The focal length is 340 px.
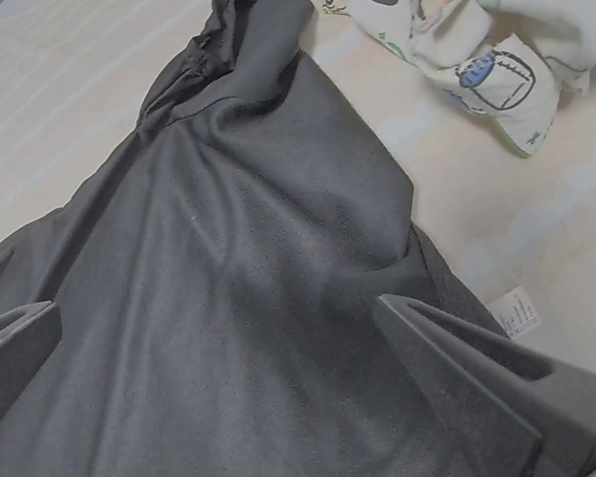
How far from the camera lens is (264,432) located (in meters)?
0.159

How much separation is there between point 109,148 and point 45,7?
51.9 centimetres

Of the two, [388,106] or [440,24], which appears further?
[388,106]

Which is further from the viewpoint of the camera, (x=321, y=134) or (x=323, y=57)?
(x=323, y=57)

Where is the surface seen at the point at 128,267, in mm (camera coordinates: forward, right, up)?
(208, -107, -23)

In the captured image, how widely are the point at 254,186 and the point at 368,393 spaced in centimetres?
11.6

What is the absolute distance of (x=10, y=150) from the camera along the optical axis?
31.7 cm

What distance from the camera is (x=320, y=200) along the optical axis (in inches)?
6.50

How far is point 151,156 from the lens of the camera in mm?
224

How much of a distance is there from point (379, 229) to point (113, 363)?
17.2 centimetres

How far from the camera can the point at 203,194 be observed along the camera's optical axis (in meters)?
0.200

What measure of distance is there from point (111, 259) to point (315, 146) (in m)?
0.157

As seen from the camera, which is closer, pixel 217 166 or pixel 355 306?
pixel 355 306

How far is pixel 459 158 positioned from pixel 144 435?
0.221 meters

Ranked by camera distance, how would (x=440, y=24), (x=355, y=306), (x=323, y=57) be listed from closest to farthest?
(x=440, y=24) < (x=355, y=306) < (x=323, y=57)

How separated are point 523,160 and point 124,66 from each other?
32.9 cm

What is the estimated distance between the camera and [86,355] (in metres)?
0.201

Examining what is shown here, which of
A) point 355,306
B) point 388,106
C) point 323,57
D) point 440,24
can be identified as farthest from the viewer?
point 323,57

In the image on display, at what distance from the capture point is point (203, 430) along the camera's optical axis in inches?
6.65

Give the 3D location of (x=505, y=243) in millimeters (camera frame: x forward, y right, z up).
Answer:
(154, 95, -6)

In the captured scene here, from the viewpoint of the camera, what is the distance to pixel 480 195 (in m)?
0.161

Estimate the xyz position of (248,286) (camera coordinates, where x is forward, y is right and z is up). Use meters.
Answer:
(0.173, -0.024, -0.024)

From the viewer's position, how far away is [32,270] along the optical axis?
0.771 feet
